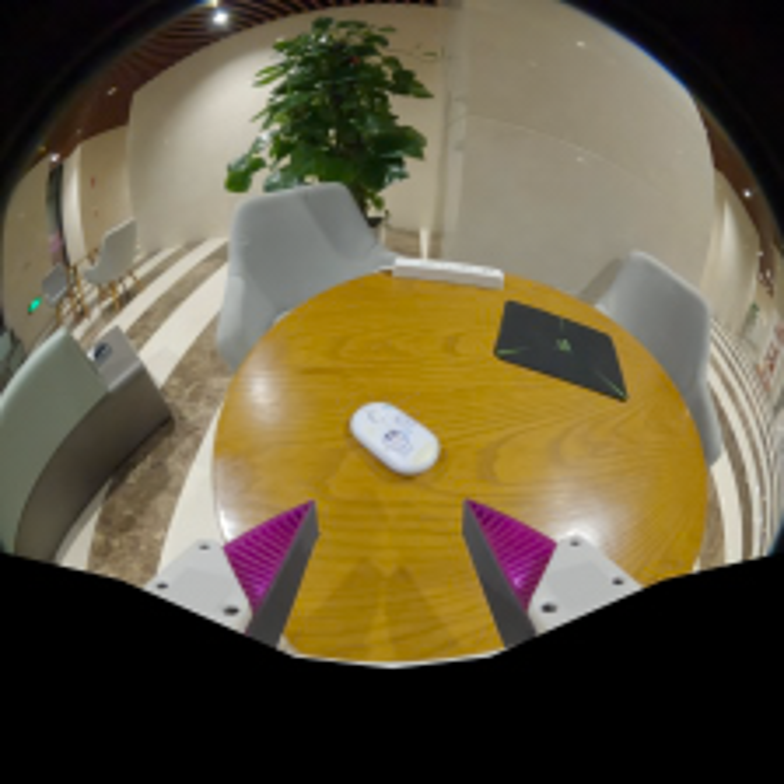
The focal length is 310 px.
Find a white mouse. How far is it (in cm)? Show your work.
Position in the image: (404, 446)
Endpoints: (376, 456), (410, 422)
Apparent size = √((410 − 376)² + (456 − 422)²) = 48 px
Real size ≈ 5.1 cm
Distance = focal length × real size ÷ apparent size = 310 × 5.1 ÷ 48 = 32.9 cm
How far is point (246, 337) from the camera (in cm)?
75.4
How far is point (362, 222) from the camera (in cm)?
107.0
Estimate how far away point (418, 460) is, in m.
0.296
